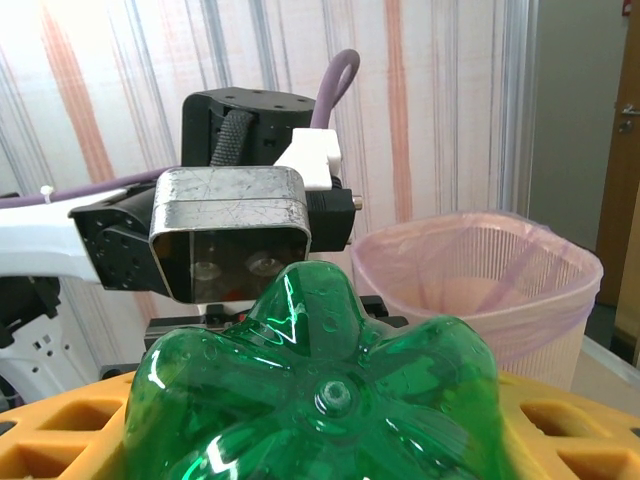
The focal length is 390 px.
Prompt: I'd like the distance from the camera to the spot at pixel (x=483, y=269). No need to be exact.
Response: About 601 mm

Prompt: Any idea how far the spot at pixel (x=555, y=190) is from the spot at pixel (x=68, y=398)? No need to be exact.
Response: About 2715 mm

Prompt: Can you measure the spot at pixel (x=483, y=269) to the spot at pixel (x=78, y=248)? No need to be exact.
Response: About 537 mm

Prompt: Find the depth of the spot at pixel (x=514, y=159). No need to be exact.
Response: About 786 mm

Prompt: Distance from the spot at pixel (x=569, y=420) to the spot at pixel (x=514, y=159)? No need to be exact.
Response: About 819 mm

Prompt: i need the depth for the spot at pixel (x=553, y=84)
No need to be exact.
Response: About 2171 mm

